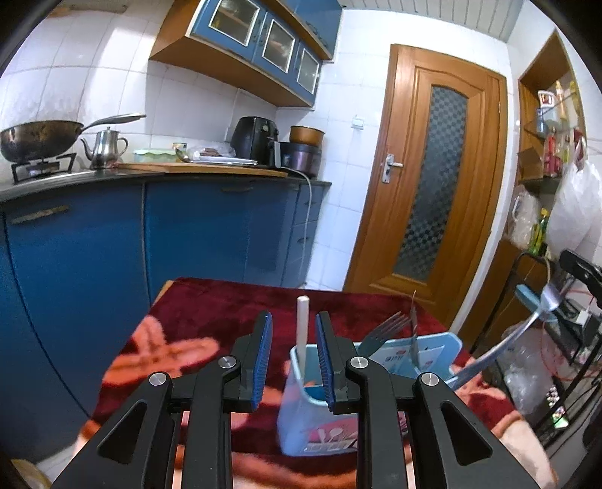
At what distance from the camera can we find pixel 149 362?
8.72 inches

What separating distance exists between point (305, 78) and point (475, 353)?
1.670m

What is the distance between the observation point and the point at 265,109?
1412 mm

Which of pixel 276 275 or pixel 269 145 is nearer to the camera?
pixel 269 145

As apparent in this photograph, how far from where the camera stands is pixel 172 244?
610 mm

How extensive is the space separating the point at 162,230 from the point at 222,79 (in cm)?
100.2

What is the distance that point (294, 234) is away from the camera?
1.317 metres

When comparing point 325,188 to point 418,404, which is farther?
point 325,188

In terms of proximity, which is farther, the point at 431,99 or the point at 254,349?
the point at 431,99

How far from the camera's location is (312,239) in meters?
1.619

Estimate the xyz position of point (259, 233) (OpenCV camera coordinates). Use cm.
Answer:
(-16.0, -10.6, 100.8)

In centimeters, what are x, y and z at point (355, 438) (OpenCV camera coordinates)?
(5.1, 15.6, 15.2)

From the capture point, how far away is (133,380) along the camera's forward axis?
187 millimetres

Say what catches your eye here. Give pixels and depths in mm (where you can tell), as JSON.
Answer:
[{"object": "wok", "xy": [38, 137]}, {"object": "fork", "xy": [388, 329], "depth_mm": 183}, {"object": "dark red floral cloth", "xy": [203, 316], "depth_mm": 333}, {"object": "thin blade", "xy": [414, 324], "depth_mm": 188}, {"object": "white stick", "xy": [302, 324], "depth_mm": 165}, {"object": "wooden door", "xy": [425, 196], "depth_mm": 1209}]

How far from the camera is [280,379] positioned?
255 millimetres

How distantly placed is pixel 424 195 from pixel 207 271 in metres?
1.238

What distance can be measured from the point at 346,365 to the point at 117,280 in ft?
2.022

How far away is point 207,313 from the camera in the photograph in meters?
0.342
